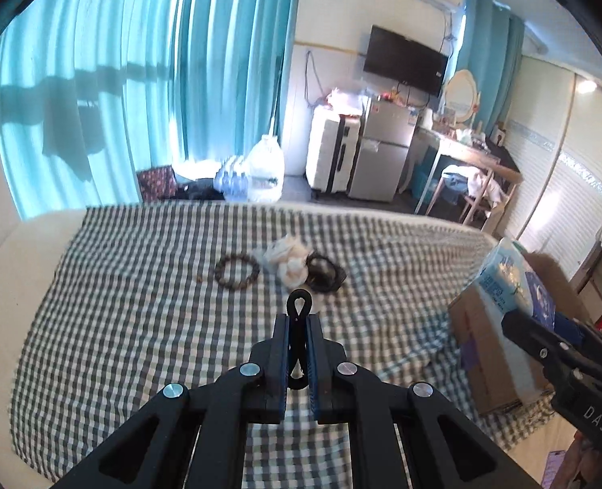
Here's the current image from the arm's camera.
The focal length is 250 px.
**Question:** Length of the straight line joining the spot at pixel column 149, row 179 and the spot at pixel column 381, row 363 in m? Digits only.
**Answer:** 1.72

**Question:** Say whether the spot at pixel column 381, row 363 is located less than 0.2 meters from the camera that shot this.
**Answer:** no

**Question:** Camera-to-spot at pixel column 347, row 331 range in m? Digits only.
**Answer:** 0.34

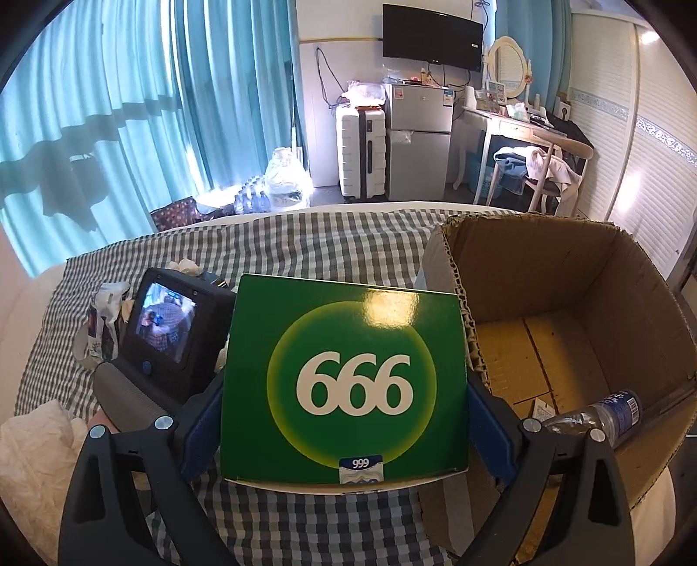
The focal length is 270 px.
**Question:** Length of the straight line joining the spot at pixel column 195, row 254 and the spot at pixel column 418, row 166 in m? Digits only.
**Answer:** 1.53

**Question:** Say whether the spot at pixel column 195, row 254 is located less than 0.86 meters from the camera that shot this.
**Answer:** yes

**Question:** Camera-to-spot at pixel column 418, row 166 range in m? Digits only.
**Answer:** 1.54

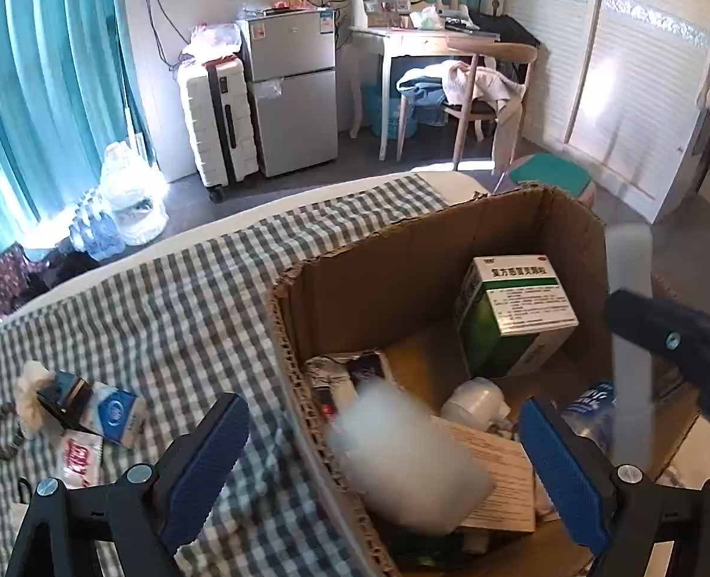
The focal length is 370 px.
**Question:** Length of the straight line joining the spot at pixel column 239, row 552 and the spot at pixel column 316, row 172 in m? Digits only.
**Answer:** 1.73

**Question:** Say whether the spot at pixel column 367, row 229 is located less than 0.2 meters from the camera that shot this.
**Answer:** no

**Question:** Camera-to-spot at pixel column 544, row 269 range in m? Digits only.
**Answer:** 0.29

